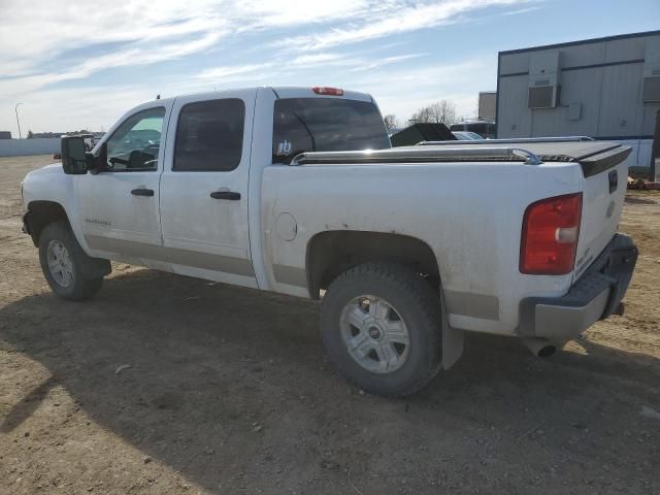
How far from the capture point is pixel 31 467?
2.95 metres

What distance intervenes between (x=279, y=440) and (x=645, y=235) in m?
7.06

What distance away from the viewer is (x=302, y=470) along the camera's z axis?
9.35 ft

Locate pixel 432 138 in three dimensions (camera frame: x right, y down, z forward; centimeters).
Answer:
(203, -216, 1098)

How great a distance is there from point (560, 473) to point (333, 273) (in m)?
1.89

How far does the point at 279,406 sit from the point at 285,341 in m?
1.12

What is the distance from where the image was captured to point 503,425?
3.21 metres

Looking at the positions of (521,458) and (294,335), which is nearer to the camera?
(521,458)

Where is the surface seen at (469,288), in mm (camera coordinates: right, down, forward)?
(758, 221, 3004)

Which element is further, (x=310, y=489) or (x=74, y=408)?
(x=74, y=408)

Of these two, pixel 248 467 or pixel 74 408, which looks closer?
pixel 248 467

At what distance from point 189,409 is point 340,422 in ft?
3.19

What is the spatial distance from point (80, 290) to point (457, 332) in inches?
160

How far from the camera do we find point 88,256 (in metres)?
5.60

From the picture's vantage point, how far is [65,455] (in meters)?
3.06

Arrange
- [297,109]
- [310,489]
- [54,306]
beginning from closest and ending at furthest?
[310,489]
[297,109]
[54,306]

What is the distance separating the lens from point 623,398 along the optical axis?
11.3 feet

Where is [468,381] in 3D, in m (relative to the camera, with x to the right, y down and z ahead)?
(0.95, 0.91, 3.79)

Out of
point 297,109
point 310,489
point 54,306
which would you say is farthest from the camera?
point 54,306

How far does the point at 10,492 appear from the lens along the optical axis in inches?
108

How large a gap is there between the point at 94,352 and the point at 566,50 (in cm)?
2152

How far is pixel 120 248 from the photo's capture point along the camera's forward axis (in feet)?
16.5

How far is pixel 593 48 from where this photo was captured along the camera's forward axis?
20469mm
